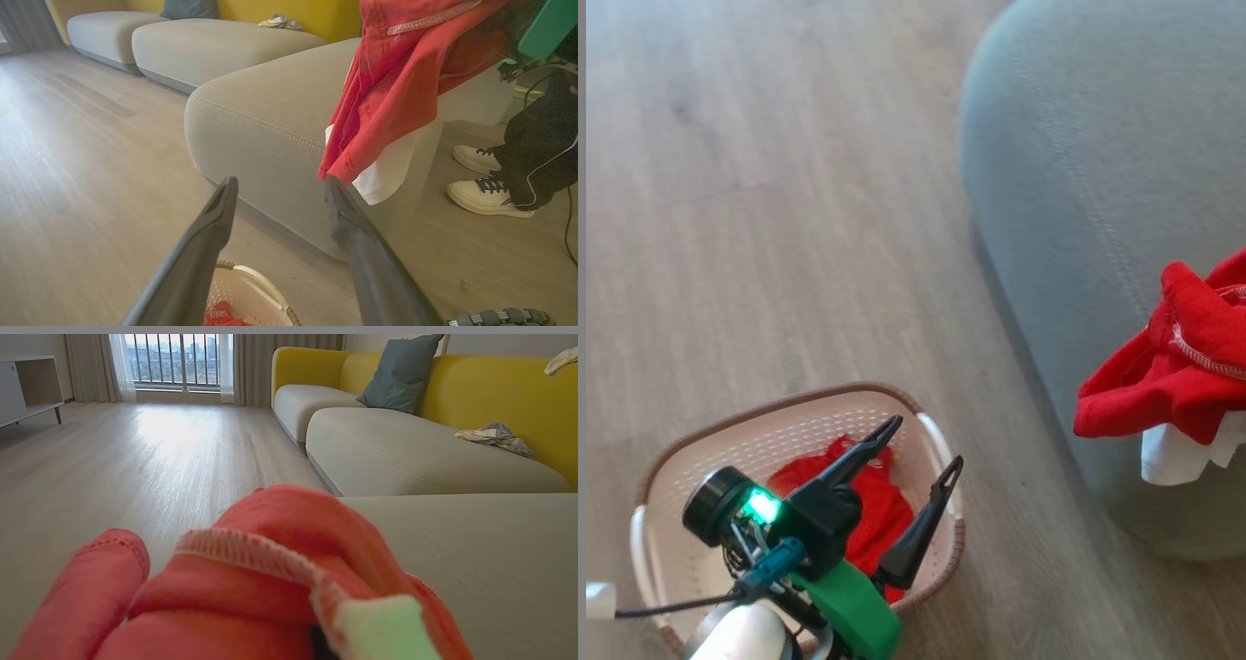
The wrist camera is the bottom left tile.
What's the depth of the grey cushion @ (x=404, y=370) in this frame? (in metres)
1.620 metres

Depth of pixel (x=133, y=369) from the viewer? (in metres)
3.415 metres

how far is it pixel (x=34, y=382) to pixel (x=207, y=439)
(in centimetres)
118.9 centimetres

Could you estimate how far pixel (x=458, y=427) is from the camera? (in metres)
1.359 metres

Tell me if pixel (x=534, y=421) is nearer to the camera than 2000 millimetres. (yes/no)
Yes

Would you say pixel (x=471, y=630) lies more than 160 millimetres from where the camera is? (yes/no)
Yes

